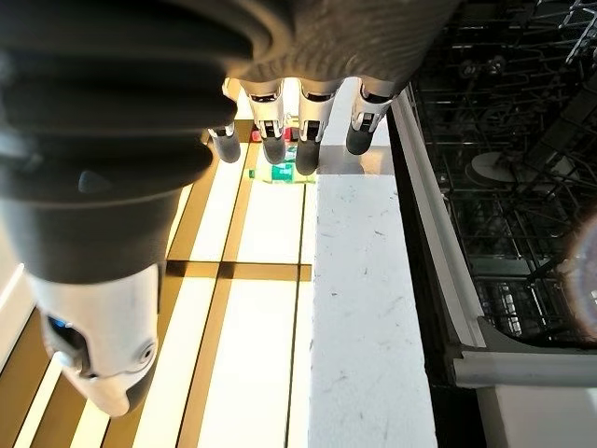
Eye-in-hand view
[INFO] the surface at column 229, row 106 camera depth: 2.6 inches
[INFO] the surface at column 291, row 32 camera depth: 2.5 inches
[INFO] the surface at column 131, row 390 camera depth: 3.1 inches
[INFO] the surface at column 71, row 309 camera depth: 2.4 inches
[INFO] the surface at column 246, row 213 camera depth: 35.4 inches
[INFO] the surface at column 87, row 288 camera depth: 2.4 inches
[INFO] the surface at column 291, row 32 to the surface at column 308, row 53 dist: 0.3 inches
